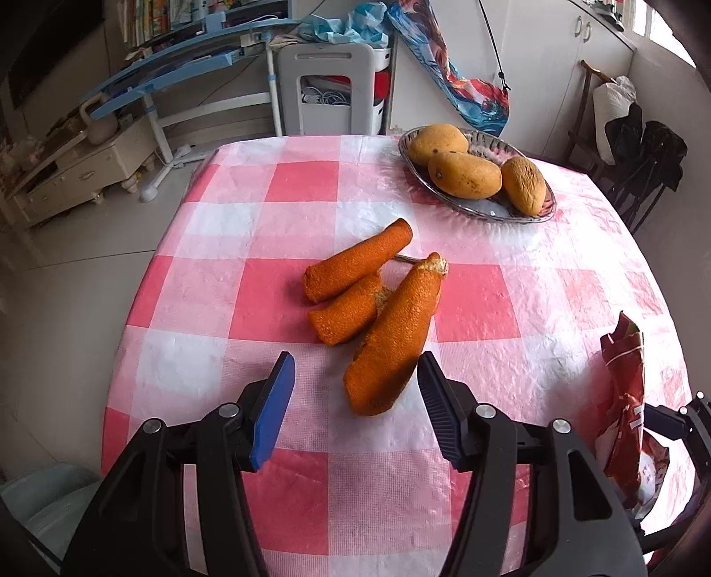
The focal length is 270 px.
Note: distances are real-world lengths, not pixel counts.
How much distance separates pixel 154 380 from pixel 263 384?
8.1 centimetres

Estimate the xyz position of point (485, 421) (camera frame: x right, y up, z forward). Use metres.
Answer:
(0.039, -0.039, 0.067)

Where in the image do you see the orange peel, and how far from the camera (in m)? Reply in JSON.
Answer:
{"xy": [377, 306], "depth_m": 0.130}

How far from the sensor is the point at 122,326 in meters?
0.573

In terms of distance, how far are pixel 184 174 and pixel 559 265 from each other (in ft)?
4.306

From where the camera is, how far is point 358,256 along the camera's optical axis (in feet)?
0.471

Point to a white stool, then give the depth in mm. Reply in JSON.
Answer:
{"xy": [333, 88], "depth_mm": 786}

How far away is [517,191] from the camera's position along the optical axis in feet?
0.618

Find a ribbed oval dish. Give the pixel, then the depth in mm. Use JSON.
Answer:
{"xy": [511, 208], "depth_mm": 197}

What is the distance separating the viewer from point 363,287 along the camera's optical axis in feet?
0.441

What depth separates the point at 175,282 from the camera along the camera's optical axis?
149 millimetres

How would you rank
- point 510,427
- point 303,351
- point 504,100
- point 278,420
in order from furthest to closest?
point 504,100 → point 303,351 → point 278,420 → point 510,427

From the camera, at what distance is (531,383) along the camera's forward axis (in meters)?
0.123

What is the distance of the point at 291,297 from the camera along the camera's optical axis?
0.149 m

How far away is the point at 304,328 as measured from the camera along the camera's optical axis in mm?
140

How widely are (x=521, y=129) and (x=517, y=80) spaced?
25.2 centimetres

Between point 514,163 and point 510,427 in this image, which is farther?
point 514,163

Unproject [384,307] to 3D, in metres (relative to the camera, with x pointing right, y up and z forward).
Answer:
(0.014, -0.009, 0.129)

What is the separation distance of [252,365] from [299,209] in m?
0.113

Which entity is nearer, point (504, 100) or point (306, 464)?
point (306, 464)
